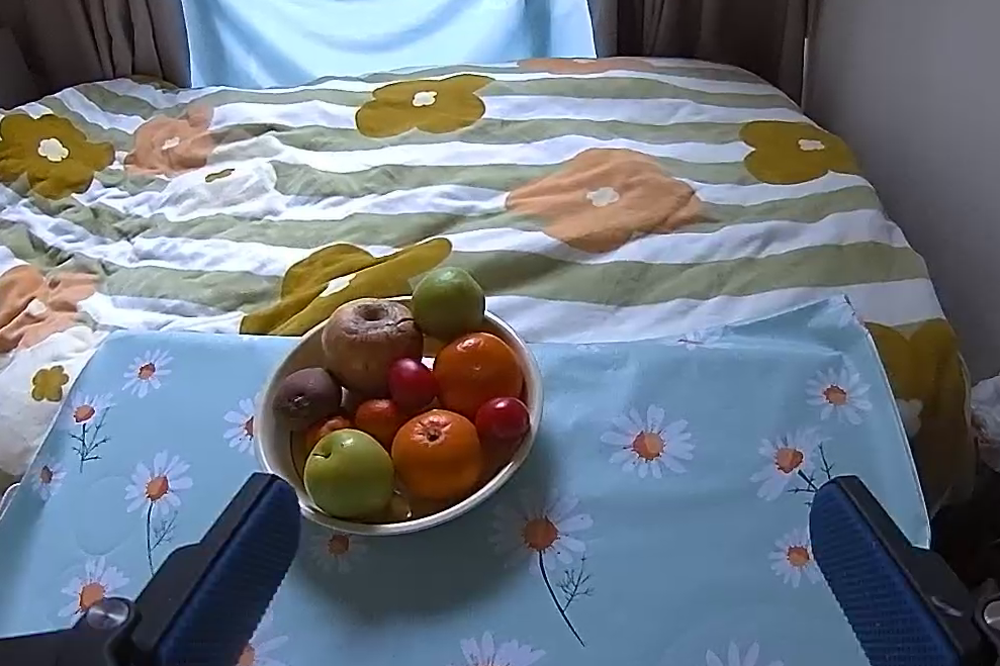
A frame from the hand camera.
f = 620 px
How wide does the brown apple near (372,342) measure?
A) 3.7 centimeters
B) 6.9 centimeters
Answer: B
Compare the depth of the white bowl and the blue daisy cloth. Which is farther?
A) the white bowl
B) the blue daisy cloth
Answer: A
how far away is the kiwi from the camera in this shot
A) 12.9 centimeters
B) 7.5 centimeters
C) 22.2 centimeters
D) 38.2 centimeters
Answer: D
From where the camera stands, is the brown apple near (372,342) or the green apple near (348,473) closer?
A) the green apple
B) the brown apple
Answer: A
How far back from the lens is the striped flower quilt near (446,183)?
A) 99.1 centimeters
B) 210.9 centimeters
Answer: A
